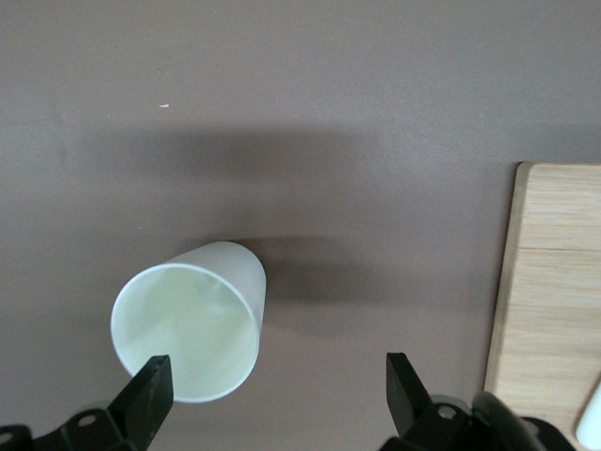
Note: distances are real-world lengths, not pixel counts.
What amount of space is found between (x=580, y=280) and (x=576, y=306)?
18 mm

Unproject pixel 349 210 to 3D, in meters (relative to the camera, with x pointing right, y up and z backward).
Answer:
(0.031, 0.011, -0.241)

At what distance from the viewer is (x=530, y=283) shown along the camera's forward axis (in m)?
0.228

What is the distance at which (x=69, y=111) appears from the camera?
24.1 cm

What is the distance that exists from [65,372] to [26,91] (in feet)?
0.689

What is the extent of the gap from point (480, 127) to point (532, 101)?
0.109 ft

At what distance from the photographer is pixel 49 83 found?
237 mm

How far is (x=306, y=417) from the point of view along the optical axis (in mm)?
277

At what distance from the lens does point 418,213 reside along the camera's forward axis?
23.8 centimetres

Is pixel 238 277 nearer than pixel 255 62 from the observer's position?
Yes

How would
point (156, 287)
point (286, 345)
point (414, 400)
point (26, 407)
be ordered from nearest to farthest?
point (414, 400)
point (156, 287)
point (286, 345)
point (26, 407)

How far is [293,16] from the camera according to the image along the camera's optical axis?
0.219 meters

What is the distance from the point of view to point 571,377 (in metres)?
0.239

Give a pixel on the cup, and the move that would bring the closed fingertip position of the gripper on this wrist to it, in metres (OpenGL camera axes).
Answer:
[188, 329], offset (-0.060, -0.004, -0.061)

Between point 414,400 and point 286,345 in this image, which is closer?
point 414,400

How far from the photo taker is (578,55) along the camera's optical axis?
212mm

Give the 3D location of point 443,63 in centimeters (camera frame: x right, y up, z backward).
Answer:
(8.5, 9.9, -21.8)

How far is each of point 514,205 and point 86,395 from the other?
0.345 meters
